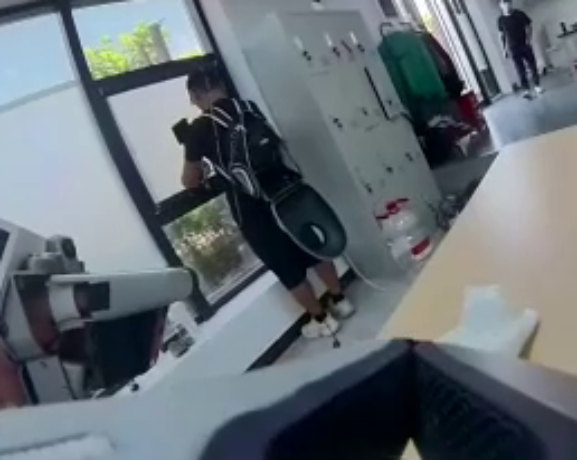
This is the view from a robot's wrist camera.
Range to the spot at pixel (150, 117)? Reply in plain English. In this image, the depth of the spot at pixel (150, 117) is roughly 2.13 m.
Range to the spot at pixel (484, 324)? Reply in plain English. In this image, the depth of the spot at pixel (484, 324) is roughly 0.31 m.
Range to the spot at pixel (200, 278)? Reply in plain English. In this image, the depth of the spot at pixel (200, 278) is roughly 2.25 m.
Range to the spot at pixel (215, 150)? Reply in plain English. In this image, the depth of the spot at pixel (215, 150) is roughly 1.73 m.
Range to the spot at pixel (108, 342)? Reply in plain English. In this image, the depth of the spot at pixel (108, 342) is roughly 0.23 m.
Range to the spot at pixel (296, 61)? Reply in plain English. In this image, the depth of the spot at pixel (296, 61) is roughly 1.84 m.
Camera-to-spot at pixel (300, 242) range? Reply in plain English. Looking through the camera, the spot at pixel (300, 242) is about 1.77 m away.
dist the spot at pixel (215, 150) to the spot at pixel (150, 117)? Reply in plain English. The estimated distance from the spot at pixel (150, 117) to the spot at pixel (215, 150) is 0.72 m.
